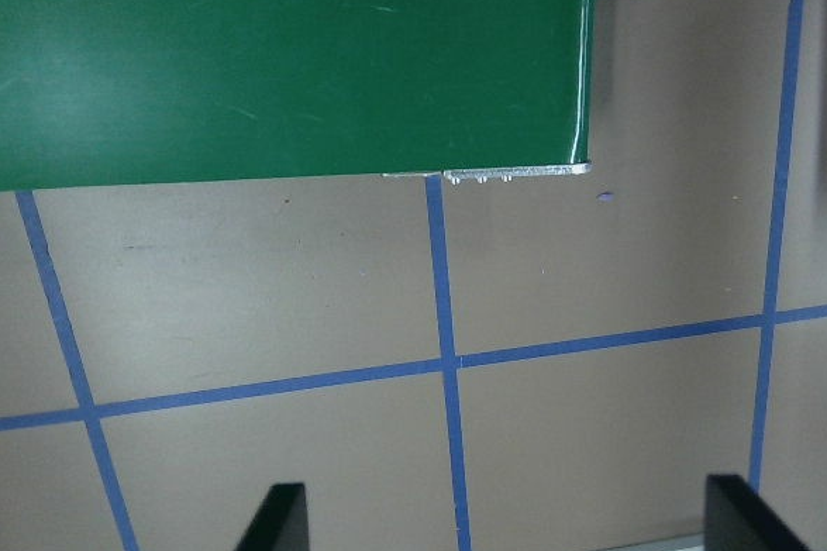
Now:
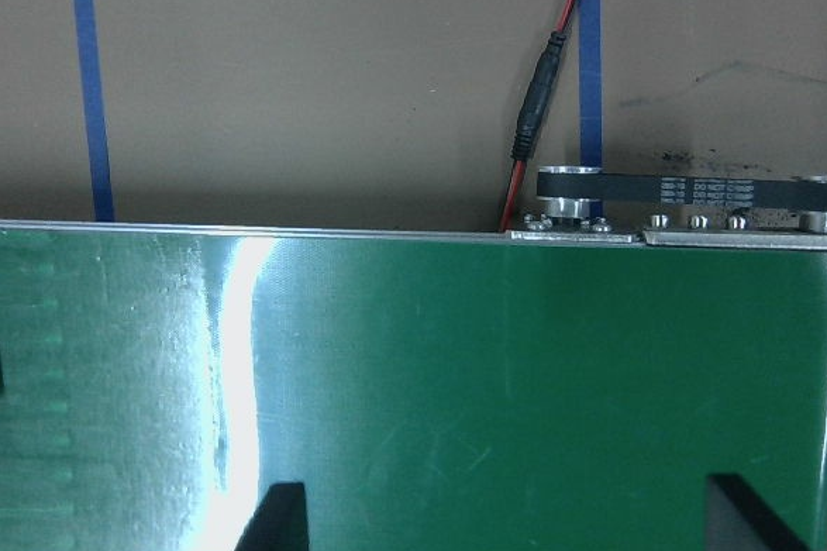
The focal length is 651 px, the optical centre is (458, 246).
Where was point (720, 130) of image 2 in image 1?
out of view
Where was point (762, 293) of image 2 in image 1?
out of view
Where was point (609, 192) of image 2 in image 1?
out of view
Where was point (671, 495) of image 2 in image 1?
[472, 70]
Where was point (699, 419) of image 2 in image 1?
[489, 4]
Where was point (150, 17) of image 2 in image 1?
out of view
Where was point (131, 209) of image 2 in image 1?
out of view
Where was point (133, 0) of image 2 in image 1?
out of view
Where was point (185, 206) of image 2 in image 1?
out of view
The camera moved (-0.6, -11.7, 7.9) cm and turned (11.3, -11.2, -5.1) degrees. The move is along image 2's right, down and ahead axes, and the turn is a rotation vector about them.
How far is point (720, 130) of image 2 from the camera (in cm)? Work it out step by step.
In image 1: out of view, so can't triangulate
Depth by eye ≈ 29.9 cm
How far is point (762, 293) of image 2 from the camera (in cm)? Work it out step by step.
In image 1: out of view, so can't triangulate
Depth by eye ≈ 24.1 cm
